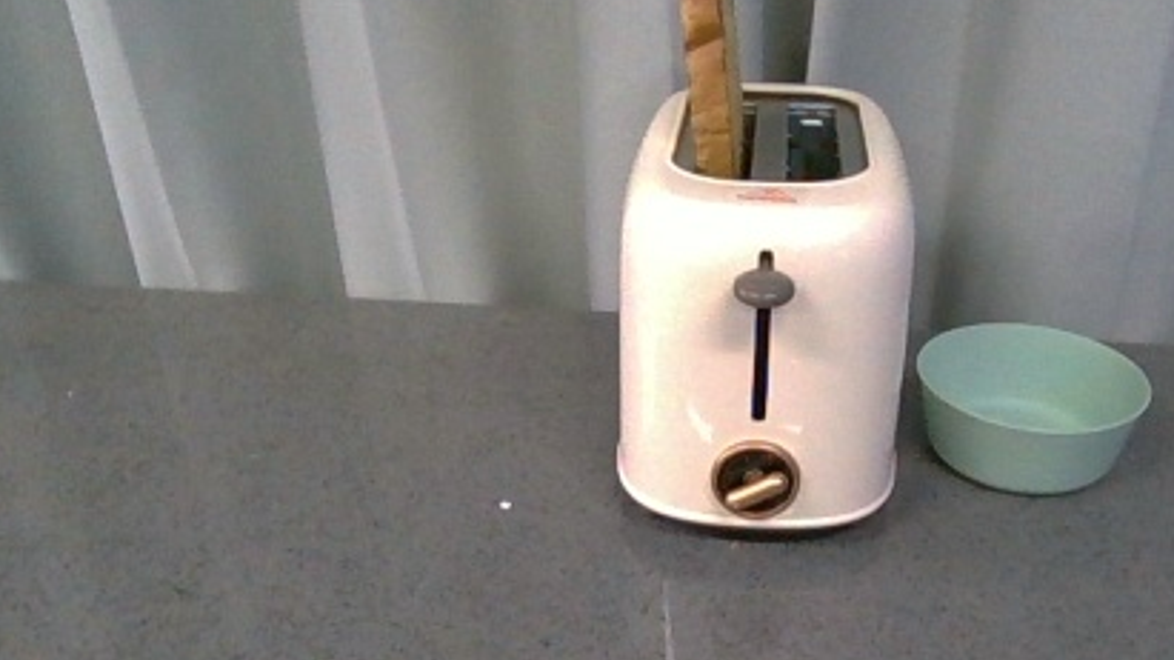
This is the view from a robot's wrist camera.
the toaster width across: 0.122 meters.
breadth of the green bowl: 0.116 meters.
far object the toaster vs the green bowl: The green bowl.
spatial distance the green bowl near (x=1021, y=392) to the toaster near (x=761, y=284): 0.269 meters.
